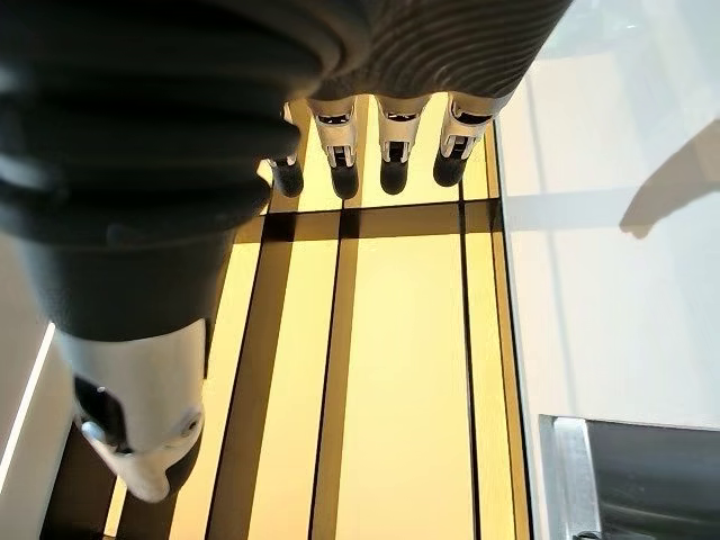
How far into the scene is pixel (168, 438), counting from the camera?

0.073 m

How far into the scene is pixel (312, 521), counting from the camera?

0.570 m

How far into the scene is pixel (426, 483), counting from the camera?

0.539 m

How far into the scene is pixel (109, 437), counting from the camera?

0.064 m

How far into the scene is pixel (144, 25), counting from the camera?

0.039 m

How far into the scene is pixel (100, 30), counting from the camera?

0.037 m

